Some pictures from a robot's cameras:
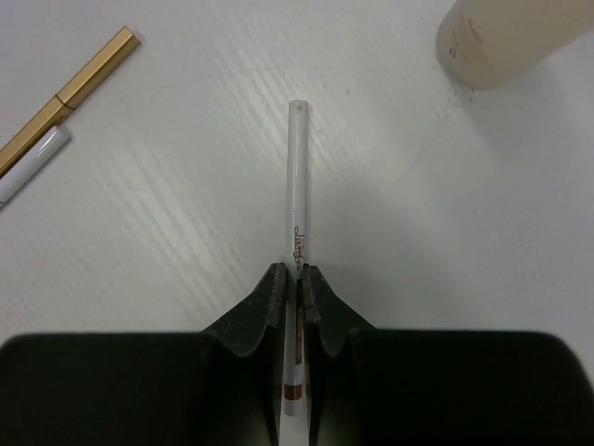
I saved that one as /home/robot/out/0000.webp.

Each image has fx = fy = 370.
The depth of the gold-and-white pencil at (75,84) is 14.6 cm.
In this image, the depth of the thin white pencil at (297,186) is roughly 14.7 cm.
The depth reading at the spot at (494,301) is 14.8 cm.
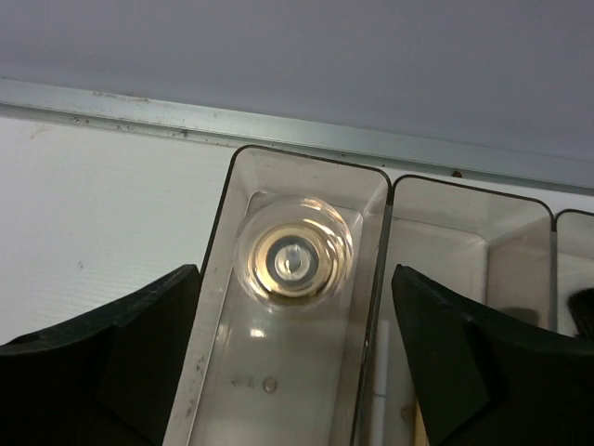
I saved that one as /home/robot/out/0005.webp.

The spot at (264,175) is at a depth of 21.4 cm.
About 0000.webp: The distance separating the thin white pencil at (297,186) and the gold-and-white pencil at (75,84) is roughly 9.9 cm.
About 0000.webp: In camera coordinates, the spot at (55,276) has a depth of 15.4 cm.
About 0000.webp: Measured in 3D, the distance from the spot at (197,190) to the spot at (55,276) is 7.2 cm.
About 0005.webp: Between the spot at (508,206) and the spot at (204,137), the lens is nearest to the spot at (508,206).
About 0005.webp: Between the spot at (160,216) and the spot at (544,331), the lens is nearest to the spot at (544,331).
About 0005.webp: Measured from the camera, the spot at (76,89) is 27.5 cm away.
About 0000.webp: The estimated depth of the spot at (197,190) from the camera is 15.0 cm.
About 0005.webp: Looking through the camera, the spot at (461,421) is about 8.6 cm away.
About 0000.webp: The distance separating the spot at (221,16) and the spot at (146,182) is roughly 7.4 cm.
